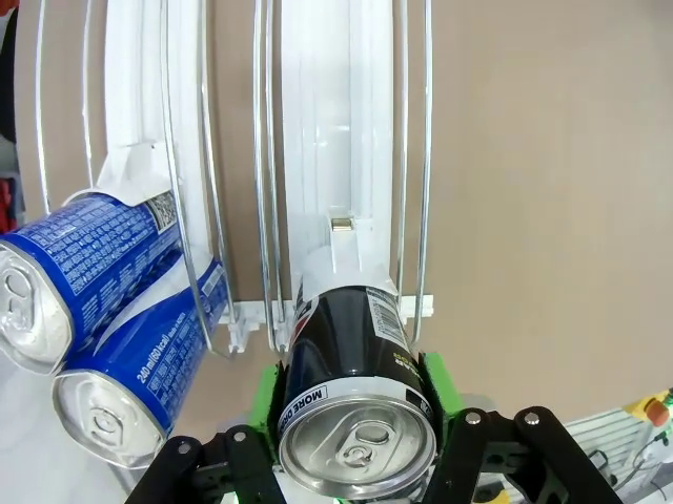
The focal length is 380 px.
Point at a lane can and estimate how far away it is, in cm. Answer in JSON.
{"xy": [355, 435], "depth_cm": 11.1}
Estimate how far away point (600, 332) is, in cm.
29.3
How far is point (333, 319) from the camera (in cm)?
14.4
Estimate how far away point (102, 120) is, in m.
0.198
